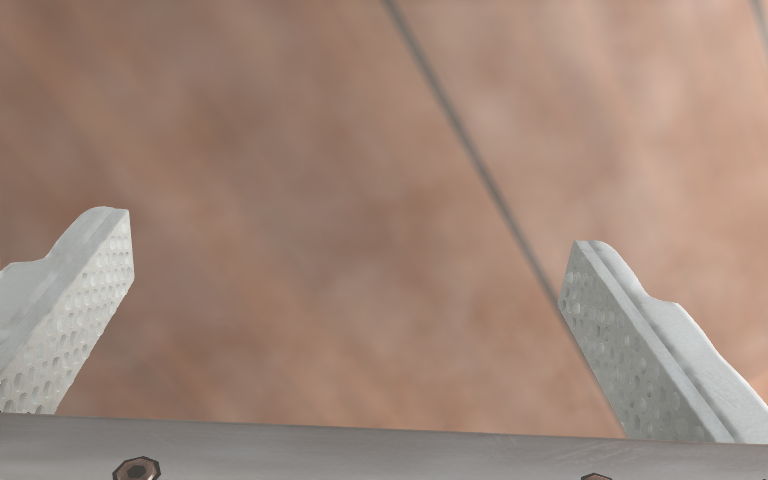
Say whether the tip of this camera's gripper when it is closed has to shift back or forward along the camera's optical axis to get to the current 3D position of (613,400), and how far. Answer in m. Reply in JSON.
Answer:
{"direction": "back", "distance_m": 0.028}

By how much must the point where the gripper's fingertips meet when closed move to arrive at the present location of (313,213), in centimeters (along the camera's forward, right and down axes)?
(9.2, -2.1, -1.5)

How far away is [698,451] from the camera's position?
0.08 m

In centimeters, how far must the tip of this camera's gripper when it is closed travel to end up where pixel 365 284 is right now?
10.9

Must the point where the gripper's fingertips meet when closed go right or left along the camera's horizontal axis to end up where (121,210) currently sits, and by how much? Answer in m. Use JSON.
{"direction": "left", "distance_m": 0.055}

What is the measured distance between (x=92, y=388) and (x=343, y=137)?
0.15 meters

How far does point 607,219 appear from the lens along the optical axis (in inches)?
10.72

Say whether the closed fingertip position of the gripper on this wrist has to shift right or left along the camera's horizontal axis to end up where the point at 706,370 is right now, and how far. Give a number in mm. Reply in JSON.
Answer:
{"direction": "right", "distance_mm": 66}

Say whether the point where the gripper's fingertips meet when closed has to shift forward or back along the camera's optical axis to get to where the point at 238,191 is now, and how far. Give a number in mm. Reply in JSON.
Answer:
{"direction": "forward", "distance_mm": 85}

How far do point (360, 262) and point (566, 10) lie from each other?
0.13 m

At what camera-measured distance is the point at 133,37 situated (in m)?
0.22

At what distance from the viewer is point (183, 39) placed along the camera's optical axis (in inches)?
8.83

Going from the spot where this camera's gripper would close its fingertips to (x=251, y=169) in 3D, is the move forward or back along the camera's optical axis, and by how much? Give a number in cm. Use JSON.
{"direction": "forward", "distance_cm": 8.2}

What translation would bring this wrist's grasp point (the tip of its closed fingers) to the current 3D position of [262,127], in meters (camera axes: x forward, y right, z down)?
(0.076, -0.038, -0.047)

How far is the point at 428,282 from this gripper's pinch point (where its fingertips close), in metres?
0.12

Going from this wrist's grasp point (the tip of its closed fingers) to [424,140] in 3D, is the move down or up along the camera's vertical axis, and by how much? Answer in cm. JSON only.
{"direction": "up", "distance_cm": 4.4}

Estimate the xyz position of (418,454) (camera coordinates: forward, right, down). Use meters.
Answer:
(0.073, 0.004, 0.025)

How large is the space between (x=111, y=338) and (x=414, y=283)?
130 mm

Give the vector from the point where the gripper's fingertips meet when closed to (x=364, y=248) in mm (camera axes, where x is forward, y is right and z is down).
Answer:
(101, -1, -1)

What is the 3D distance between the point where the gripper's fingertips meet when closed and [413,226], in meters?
0.10
